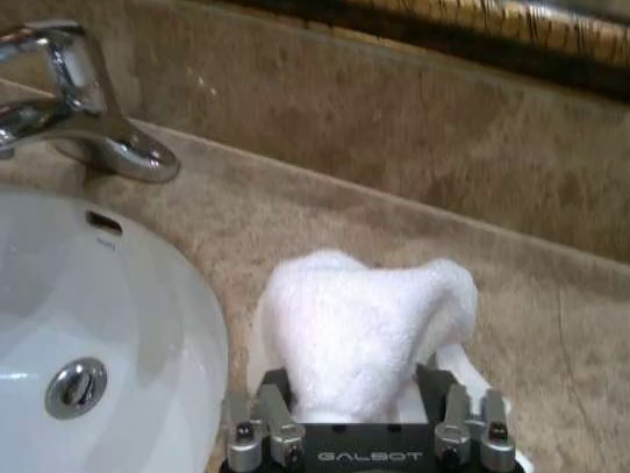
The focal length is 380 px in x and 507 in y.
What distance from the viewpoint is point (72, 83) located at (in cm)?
36.7

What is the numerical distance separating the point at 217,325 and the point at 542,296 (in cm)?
28.4

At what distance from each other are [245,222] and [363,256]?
119mm

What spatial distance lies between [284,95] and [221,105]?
3.06 inches

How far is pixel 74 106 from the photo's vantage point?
0.374 metres

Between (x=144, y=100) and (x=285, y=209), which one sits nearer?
(x=285, y=209)

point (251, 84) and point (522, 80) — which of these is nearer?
point (522, 80)

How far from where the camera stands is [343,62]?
0.361m

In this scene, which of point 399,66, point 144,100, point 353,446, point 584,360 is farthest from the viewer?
point 144,100

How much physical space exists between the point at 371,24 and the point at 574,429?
0.293m

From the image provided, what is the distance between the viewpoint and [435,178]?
0.375 metres

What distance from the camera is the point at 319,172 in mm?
418

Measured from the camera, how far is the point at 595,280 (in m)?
0.341

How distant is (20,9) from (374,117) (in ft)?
1.391

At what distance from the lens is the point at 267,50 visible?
0.383 metres

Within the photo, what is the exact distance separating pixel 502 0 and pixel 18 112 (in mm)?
416

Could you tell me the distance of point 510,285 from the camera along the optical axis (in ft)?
1.089

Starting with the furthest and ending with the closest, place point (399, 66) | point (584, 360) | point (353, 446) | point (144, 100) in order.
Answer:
point (144, 100), point (399, 66), point (584, 360), point (353, 446)

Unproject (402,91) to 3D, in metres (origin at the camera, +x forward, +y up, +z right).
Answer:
(0.351, 0.102, 0.083)

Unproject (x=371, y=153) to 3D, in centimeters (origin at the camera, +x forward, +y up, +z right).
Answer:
(38.9, 6.4, 5.9)

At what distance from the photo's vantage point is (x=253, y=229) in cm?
37.0

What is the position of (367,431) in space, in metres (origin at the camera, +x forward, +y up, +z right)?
(0.129, -0.052, 0.019)
